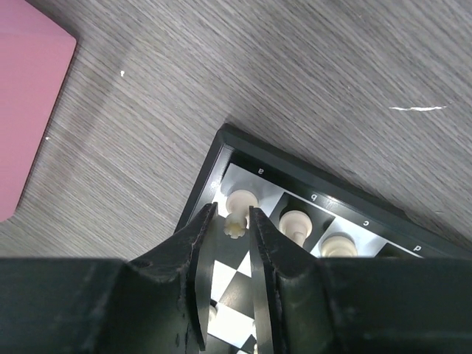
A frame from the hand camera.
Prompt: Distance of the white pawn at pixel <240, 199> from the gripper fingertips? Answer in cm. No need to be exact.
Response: 1 cm

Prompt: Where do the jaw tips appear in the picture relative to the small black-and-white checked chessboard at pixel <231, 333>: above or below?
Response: above

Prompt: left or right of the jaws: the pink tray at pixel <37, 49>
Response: left

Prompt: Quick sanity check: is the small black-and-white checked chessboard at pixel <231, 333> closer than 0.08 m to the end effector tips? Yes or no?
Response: no

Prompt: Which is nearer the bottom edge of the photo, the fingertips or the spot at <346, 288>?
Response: the spot at <346, 288>

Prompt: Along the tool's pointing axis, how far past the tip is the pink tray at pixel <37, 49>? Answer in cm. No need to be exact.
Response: 5 cm

